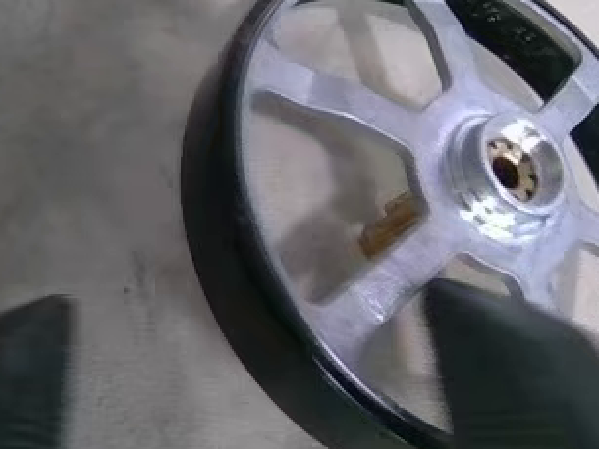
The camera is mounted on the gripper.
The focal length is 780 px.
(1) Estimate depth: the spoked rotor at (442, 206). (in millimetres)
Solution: 126
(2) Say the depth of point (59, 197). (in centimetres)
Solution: 11.6
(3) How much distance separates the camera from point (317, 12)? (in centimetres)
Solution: 15.2
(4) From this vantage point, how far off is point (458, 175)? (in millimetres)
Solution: 129
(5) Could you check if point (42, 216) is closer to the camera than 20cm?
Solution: Yes.
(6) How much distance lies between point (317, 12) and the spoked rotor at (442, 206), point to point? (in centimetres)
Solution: 5.0
